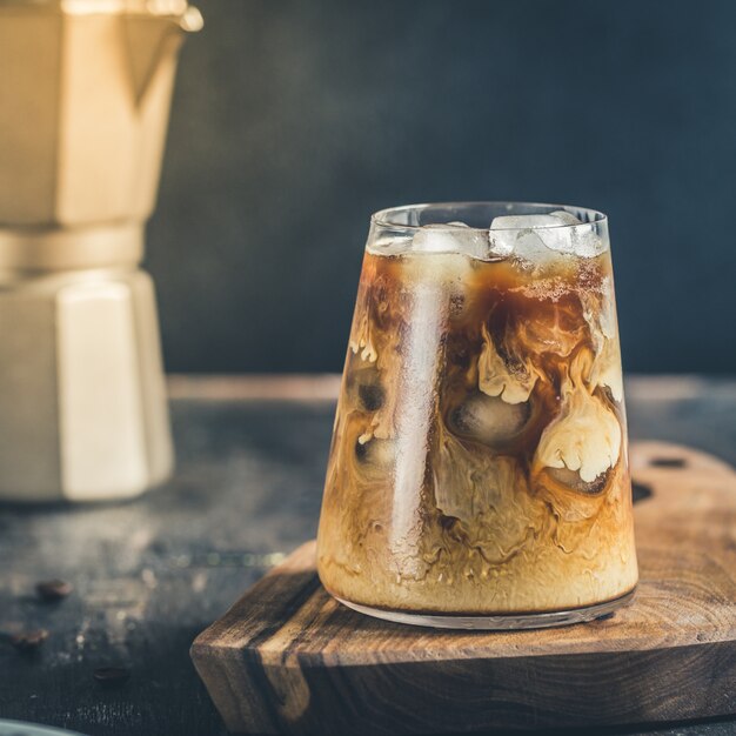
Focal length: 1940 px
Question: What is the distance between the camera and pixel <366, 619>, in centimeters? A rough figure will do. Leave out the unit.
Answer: 53

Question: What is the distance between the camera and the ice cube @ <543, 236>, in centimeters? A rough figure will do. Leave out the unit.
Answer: 51

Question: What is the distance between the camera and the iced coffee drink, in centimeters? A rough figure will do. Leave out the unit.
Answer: 51

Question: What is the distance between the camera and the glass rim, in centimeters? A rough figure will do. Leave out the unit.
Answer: 56

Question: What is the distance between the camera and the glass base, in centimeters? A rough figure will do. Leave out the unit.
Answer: 51

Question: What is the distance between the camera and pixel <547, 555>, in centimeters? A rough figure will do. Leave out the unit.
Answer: 52

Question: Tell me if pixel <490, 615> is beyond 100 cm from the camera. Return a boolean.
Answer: false

